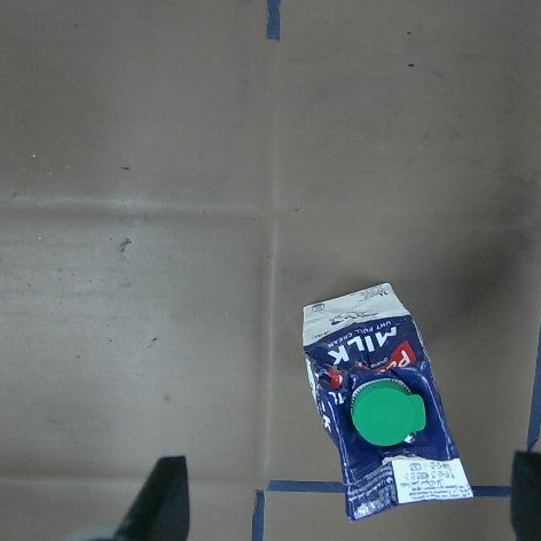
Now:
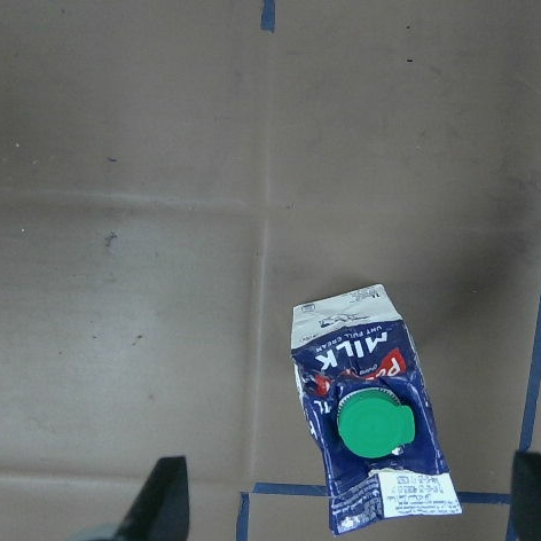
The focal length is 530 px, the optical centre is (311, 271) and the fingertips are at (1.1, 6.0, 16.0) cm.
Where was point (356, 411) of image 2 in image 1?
[368, 402]
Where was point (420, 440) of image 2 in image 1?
[431, 428]
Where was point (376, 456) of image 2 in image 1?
[389, 444]
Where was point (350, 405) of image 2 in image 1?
[363, 395]
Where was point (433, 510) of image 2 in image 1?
[445, 495]
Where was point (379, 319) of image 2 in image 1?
[388, 315]
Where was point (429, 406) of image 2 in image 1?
[438, 397]
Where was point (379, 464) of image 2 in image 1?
[392, 452]
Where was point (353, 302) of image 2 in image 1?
[362, 300]
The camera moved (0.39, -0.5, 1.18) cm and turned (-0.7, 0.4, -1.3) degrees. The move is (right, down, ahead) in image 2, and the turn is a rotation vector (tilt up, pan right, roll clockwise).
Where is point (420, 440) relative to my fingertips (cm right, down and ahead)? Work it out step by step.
Same point in image 1: (431, 428)
Lens distortion: small
Without the rotation = (431, 428) rotated by (0.7, -0.4, 1.3) degrees = (423, 423)
Shift in y = 423 - 440 = -17 px
Pixels from centre = 423 - 271 = 152 px
Depth = (focal length × move down - pixels from centre × move ahead) / shift = (530 × (-0.5) - 152 × 1.18) / (-17) = (-265 - 179.36) / (-17) = -444.36 / (-17) = 26.1 cm
Right of the camera = (x - centre x) × depth / focal length = (420 - 311) × 26.1 / 530 = 5.4 cm
Down from the camera = (y - centre y) × depth / focal length = (440 - 271) × 26.1 / 530 = 8.3 cm
From the fingertips = (right, down, depth) - fingertips = (5.4, 8.3, 26.1) - (1.1, 6.0, 16.0) = (4.3, 2.3, 10.1) cm
Between the fingers? no
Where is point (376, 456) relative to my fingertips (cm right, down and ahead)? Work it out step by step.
Same point in image 1: (389, 444)
Lens distortion: small
Without the rotation = (389, 444) rotated by (0.7, -0.4, 1.3) degrees = (381, 438)
Shift in y = 438 - 456 = -18 px
Pixels from centre = 438 - 271 = 167 px
Depth = (focal length × move down - pixels from centre × move ahead) / shift = (530 × (-0.5) - 167 × 1.18) / (-18) = (-265 - 197.06) / (-18) = -462.06 / (-18) = 25.7 cm
Right of the camera = (x - centre x) × depth / focal length = (376 - 311) × 25.7 / 530 = 3.2 cm
Down from the camera = (y - centre y) × depth / focal length = (456 - 271) × 25.7 / 530 = 9.0 cm
From the fingertips = (right, down, depth) - fingertips = (3.2, 9.0, 25.7) - (1.1, 6.0, 16.0) = (2.1, 3.0, 9.7) cm
Between the fingers? no
